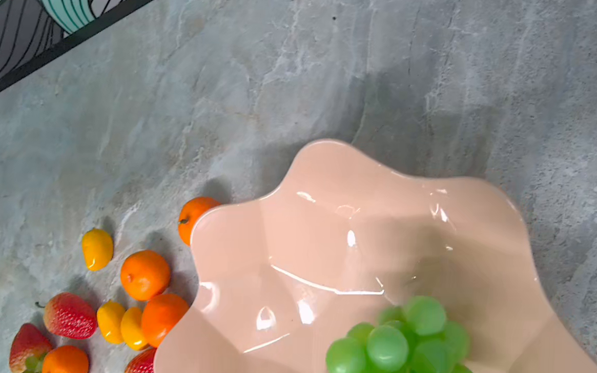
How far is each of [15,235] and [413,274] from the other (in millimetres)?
478

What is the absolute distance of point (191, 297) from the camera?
1.016ft

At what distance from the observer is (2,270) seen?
0.442 metres

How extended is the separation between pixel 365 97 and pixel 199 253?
162 millimetres

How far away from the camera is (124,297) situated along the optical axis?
34.6 centimetres

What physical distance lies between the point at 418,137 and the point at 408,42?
2.64 inches

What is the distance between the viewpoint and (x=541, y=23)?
0.739ft

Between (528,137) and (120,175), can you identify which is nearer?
(528,137)

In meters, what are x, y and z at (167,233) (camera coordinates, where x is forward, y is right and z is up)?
(0.333, -0.123, -0.043)

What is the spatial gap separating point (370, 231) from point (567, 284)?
0.120 meters

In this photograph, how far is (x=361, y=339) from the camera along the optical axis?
166mm

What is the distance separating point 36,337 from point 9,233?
143mm

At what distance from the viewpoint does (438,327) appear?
0.158 m

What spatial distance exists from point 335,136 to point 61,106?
0.352 meters

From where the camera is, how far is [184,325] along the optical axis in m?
0.242

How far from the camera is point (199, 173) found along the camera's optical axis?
1.076 feet

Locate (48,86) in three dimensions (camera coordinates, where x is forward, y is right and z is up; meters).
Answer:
(0.456, -0.303, 0.110)

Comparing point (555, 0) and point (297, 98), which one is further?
point (297, 98)

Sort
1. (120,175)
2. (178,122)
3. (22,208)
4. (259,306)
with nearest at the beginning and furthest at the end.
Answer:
(259,306), (178,122), (120,175), (22,208)

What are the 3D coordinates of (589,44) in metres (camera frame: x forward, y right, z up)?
(0.211, 0.178, 0.080)

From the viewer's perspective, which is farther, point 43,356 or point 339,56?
point 43,356

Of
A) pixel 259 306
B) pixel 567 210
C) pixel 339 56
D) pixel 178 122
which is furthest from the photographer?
pixel 178 122

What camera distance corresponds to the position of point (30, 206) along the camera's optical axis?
1.428ft
